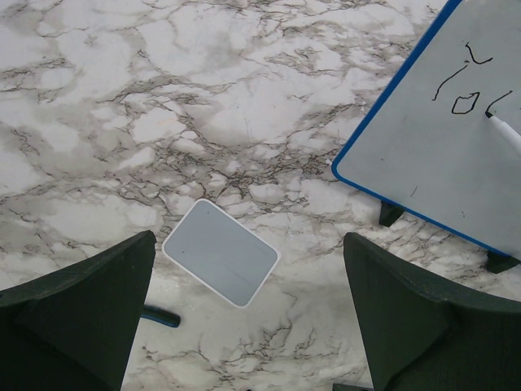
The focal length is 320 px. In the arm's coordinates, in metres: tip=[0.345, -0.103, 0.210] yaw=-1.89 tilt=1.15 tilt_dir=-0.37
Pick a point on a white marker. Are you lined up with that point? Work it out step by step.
White marker: at (501, 125)
Spot straight below the gripper: (234, 266)
Error right in the picture ~ 0.194 m
Error up in the picture ~ 0.097 m
Picture right, in the arm's axes = (cos(yaw), sin(yaw)) = (cos(-1.89), sin(-1.89)) = (-0.314, -0.949)
Picture up, in the arm's axes = (-sin(yaw), cos(yaw)) = (0.949, -0.314)
Move = error right * picture right + error up * picture up = 0.194 * (-0.314, -0.949) + 0.097 * (0.949, -0.314) = (0.031, -0.215) m
Goal = tip + move = (0.345, -0.103) + (0.031, -0.215) = (0.376, -0.318) m
Length of the move = sqrt(0.031**2 + (-0.215)**2) = 0.217 m
Lined up (within 0.02 m)? 0.217 >= 0.02, so no
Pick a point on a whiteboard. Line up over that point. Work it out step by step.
Whiteboard: at (426, 151)
Spot straight below the gripper: (234, 266)
Error right in the picture ~ 0.163 m
Error up in the picture ~ 0.095 m
Picture right, in the arm's axes = (cos(yaw), sin(yaw)) = (cos(-1.89), sin(-1.89)) = (-0.314, -0.949)
Picture up, in the arm's axes = (-sin(yaw), cos(yaw)) = (0.949, -0.314)
Move = error right * picture right + error up * picture up = 0.163 * (-0.314, -0.949) + 0.095 * (0.949, -0.314) = (0.039, -0.185) m
Goal = tip + move = (0.345, -0.103) + (0.039, -0.185) = (0.384, -0.288) m
Length of the move = sqrt(0.039**2 + (-0.185)**2) = 0.189 m
Lined up already (within 0.02 m)? 0.189 >= 0.02, so no
